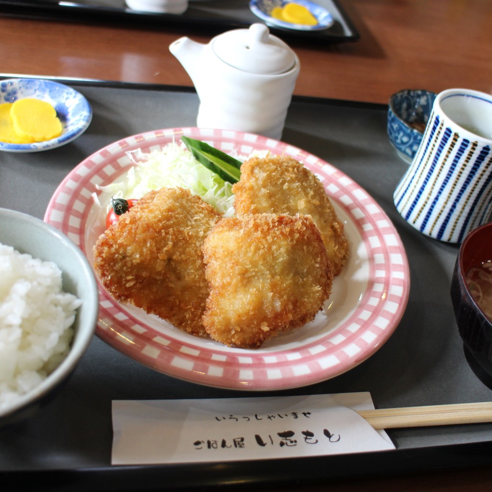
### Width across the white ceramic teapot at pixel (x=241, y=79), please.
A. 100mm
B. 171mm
A

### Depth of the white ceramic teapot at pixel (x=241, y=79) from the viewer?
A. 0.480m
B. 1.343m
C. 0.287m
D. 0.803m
A

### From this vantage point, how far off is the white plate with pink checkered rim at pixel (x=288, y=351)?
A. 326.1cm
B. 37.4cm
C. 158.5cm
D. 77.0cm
B

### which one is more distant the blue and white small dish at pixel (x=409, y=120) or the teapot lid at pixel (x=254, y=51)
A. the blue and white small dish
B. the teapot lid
A

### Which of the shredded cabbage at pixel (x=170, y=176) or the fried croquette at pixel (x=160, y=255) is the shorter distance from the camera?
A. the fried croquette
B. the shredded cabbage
A

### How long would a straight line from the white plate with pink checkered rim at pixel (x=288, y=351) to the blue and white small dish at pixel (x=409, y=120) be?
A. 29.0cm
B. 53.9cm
A

